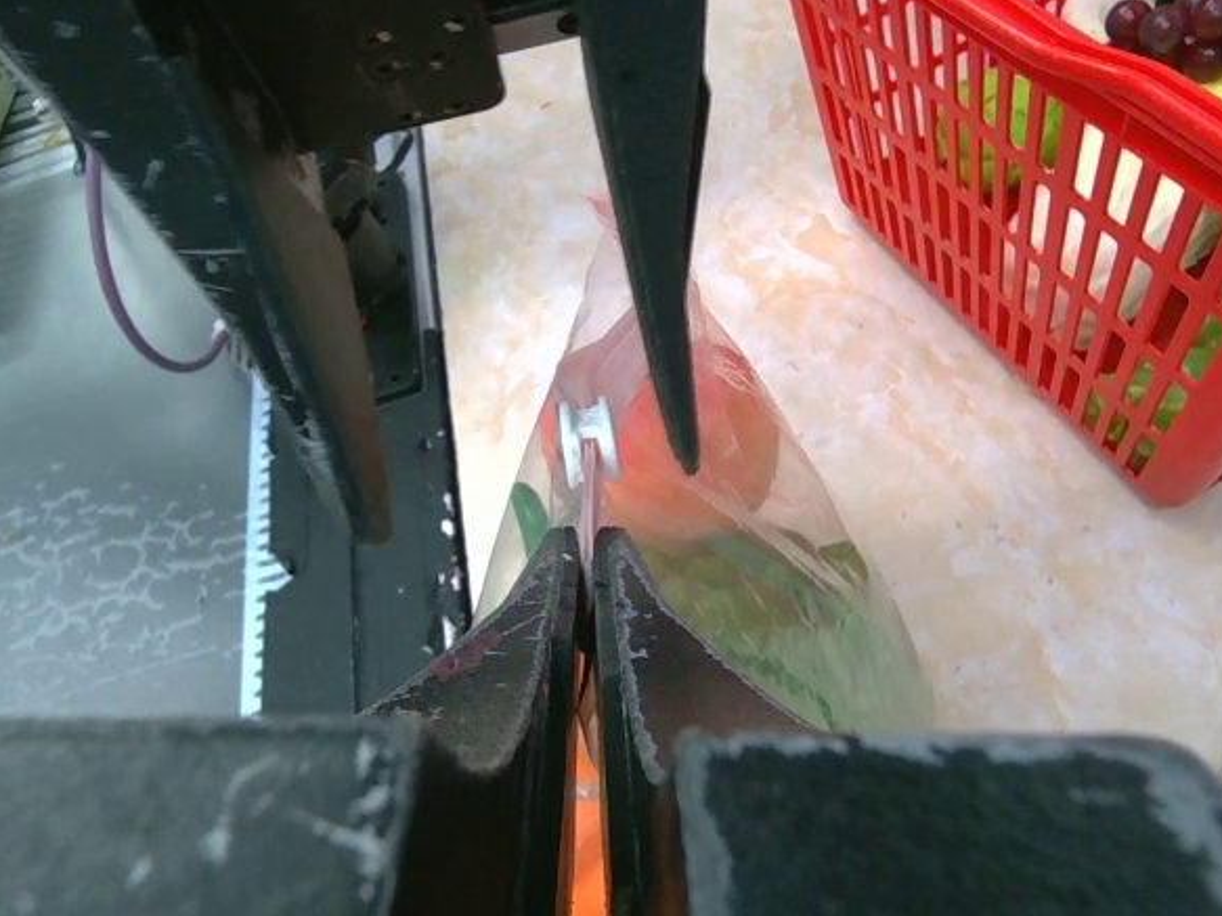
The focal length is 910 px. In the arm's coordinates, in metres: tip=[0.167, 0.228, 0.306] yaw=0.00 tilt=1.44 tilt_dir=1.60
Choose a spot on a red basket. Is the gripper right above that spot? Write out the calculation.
Red basket: pixel (925, 1)
Where the gripper would land: (751, 825)
Gap right in the picture ≈ 0.097 m
Gap up in the picture ≈ 0.219 m
Picture right, in the arm's axes = (cos(yaw), sin(yaw)) = (cos(0.00), sin(0.00)) = (1.000, 0.000)
Picture up, in the arm's axes = (-sin(yaw), cos(yaw)) = (0.000, 1.000)
Move = gap right × picture right + gap up × picture up = 0.097 × (1.000, 0.000) + 0.219 × (0.000, 1.000) = (0.097, 0.219) m
Target = tip + move = (0.167, 0.228) + (0.097, 0.219) = (0.264, 0.447) m
Length of the move = √(0.097² + 0.219²) = 0.240 m
Lined up (within 0.02 m)? 0.240 ≥ 0.02, so no
